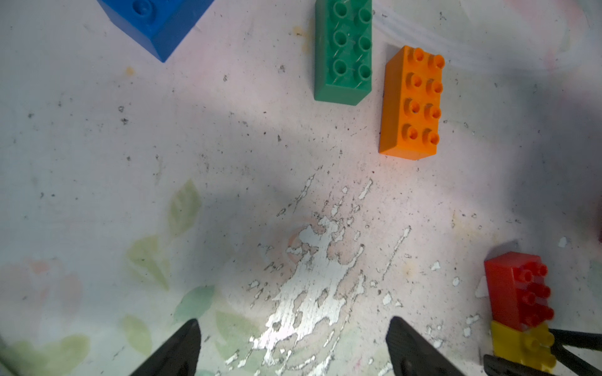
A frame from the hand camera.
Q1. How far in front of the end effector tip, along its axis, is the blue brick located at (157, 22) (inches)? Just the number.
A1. 2.8

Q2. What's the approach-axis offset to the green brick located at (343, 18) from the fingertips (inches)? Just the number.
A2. 3.8

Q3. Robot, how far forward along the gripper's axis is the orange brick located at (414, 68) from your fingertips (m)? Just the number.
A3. 0.101

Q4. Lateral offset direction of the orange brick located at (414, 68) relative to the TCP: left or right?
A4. right

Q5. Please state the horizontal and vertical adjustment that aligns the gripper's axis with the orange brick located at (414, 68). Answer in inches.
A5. right 3.2, up 3.9

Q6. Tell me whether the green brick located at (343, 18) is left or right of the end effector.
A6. right

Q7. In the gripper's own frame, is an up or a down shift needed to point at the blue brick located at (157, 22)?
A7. up

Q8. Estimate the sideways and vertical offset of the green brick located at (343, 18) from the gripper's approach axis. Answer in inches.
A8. right 1.2, up 4.8

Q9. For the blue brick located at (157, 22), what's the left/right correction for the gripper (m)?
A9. left 0.069

